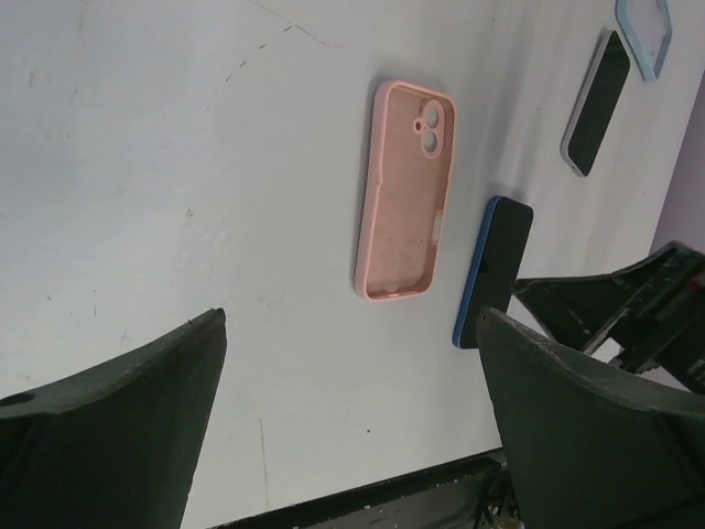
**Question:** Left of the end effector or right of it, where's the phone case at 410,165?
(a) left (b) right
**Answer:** (b) right

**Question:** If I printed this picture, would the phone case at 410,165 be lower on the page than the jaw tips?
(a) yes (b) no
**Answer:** (b) no

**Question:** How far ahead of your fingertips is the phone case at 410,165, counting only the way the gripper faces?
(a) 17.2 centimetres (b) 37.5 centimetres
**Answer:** (a) 17.2 centimetres

